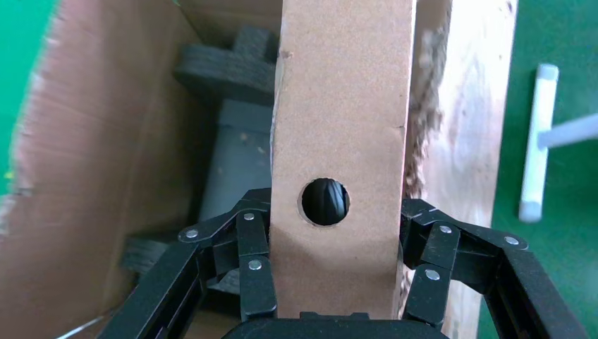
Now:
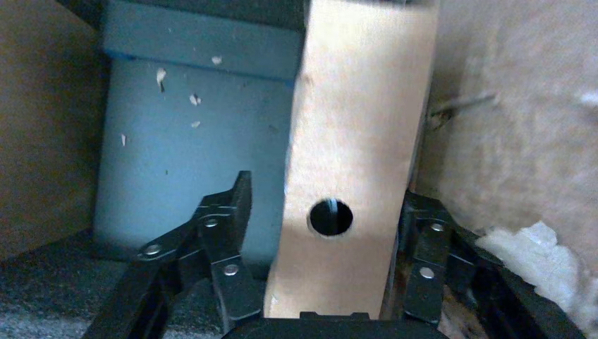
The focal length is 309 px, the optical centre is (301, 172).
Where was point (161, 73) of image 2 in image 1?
[244, 136]
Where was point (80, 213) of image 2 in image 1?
[187, 209]
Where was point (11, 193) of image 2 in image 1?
[164, 192]
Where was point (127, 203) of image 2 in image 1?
[216, 204]
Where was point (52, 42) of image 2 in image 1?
[191, 117]
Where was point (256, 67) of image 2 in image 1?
hidden
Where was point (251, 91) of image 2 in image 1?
hidden
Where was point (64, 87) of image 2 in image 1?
[191, 140]
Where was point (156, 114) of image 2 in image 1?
[238, 156]
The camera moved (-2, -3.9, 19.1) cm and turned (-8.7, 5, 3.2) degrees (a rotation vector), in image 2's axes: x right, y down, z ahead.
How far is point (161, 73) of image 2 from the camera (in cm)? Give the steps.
Same point in image 1: (244, 136)
Lens distortion: small
Corrected for the turn = (244, 136) rotated by (8.7, -5, -3.2) degrees = (210, 90)
Shift in x = 210 − 161 = 49 px
Pixels from centre = 210 − 301 = -91 px
Depth = (focal length × move right − pixels from centre × move ahead) / shift = (309 × (-2) − (-91) × 19.1) / 49 = (-618 − (-1738.1)) / 49 = 1120.1 / 49 = 22.9 cm
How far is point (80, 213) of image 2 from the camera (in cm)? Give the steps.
Same point in image 1: (187, 209)
Lens distortion: small
Corrected for the turn = (187, 209) rotated by (8.7, -5, -3.2) degrees = (157, 170)
Shift in x = 157 − 80 = 77 px
Pixels from centre = 157 − 301 = -144 px
Depth = (focal length × move right − pixels from centre × move ahead) / shift = (309 × (-2) − (-144) × 19.1) / 77 = (-618 − (-2750.4)) / 77 = 2132.4 / 77 = 27.7 cm
